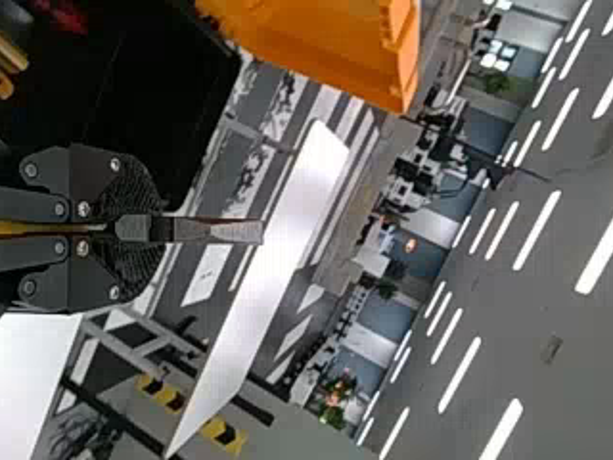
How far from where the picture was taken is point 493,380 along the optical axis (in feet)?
15.872

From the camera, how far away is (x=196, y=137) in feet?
1.417

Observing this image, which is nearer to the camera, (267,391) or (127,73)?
(127,73)

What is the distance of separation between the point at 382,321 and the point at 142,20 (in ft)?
43.700

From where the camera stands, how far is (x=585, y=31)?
9.627m

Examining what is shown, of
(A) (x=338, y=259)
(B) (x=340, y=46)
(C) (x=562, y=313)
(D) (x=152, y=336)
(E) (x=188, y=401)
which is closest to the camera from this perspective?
(B) (x=340, y=46)

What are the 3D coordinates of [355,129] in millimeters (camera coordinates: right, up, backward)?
(576, 1199, -4958)

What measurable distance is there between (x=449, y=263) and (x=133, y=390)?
10.971 m

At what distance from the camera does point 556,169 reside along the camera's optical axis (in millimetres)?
6671

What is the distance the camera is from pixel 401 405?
9023 millimetres

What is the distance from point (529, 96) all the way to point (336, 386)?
9.779m

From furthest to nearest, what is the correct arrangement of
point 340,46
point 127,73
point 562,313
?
point 562,313 → point 127,73 → point 340,46

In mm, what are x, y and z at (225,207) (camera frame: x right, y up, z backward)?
(-530, 143, -2683)

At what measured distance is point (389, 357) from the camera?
1285.8cm

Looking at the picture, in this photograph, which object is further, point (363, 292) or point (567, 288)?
point (363, 292)

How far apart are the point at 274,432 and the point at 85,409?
1154mm

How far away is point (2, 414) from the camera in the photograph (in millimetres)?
550

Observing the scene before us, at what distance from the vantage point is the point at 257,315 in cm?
158.6

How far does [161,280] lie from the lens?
1897mm

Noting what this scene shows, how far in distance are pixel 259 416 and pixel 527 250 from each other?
4971 millimetres

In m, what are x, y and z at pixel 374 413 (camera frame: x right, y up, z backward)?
(1.938, -5.253, -11.949)

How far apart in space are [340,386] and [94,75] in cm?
1166.1

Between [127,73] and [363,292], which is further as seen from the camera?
[363,292]
